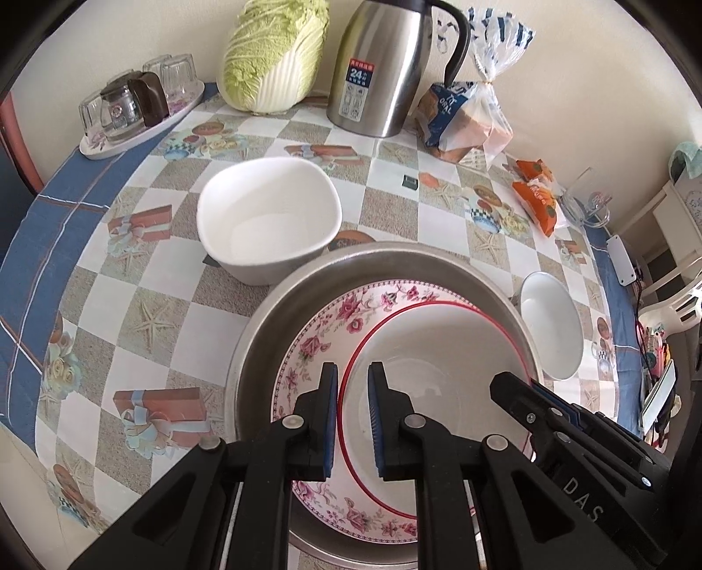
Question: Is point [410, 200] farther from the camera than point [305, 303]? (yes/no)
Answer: yes

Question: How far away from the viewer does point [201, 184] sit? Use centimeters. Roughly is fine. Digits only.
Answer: 25

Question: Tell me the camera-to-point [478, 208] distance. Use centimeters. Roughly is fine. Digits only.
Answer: 32

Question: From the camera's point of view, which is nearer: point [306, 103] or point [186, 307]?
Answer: point [186, 307]

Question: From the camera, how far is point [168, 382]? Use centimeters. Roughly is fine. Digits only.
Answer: 17

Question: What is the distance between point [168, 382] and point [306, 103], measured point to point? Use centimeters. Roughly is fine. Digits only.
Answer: 45

